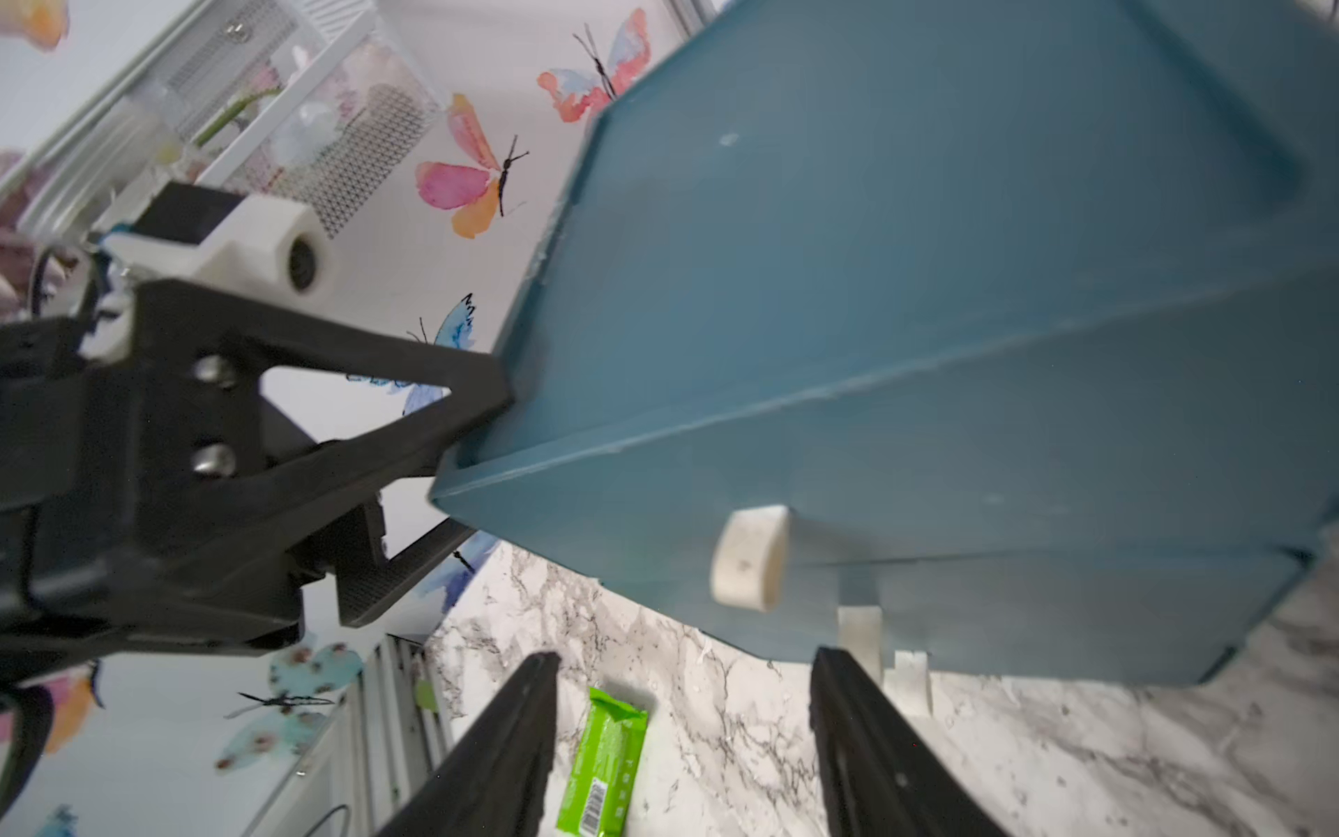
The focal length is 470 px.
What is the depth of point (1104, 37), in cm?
8.3
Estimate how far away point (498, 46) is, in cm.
44.8
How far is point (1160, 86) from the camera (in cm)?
7.2
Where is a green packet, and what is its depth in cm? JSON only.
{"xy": [593, 777], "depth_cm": 29.3}
